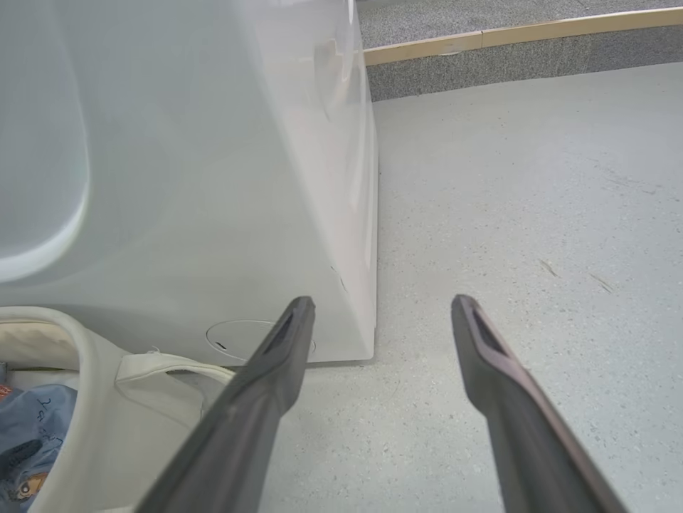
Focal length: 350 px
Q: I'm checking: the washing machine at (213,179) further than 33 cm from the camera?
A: no
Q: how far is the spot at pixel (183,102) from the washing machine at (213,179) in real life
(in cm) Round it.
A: Roughly 5 cm in a straight line.
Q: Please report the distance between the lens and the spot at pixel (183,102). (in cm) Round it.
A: About 17 cm.
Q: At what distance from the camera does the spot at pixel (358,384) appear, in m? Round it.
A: Approximately 0.42 m.
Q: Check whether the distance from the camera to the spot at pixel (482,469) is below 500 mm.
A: yes
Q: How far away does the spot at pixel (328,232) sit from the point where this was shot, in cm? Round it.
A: It's roughly 25 cm from the lens.
